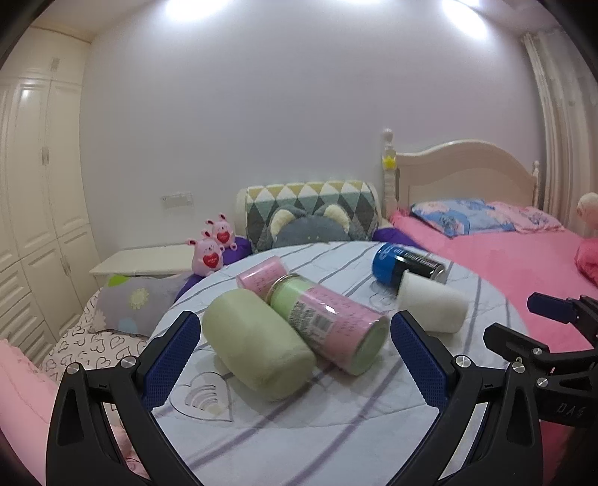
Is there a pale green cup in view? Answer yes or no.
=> yes
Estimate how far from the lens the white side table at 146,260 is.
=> The distance between the lens and the white side table at 146,260 is 1.205 metres.
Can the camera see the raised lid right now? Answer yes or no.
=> no
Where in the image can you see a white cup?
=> 430,305
